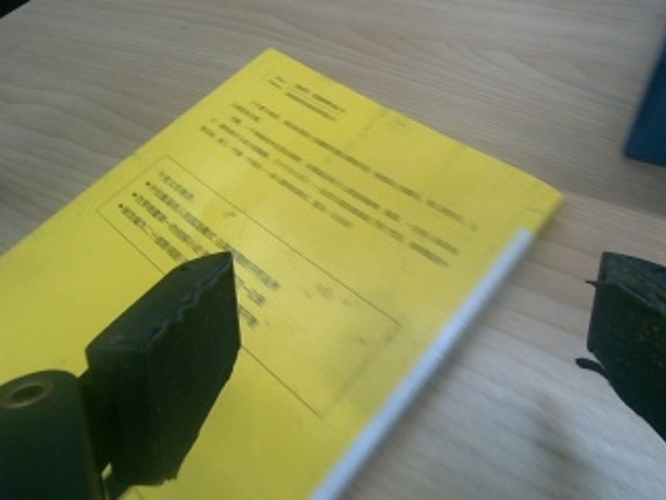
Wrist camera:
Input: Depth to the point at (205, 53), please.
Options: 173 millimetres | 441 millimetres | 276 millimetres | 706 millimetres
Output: 276 millimetres
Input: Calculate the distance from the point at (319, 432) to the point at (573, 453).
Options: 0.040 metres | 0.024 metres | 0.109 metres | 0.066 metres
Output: 0.066 metres
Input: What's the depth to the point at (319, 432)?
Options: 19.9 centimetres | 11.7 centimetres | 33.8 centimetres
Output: 11.7 centimetres
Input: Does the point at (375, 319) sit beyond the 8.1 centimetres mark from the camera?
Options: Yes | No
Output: Yes
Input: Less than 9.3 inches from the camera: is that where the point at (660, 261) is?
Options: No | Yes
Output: Yes
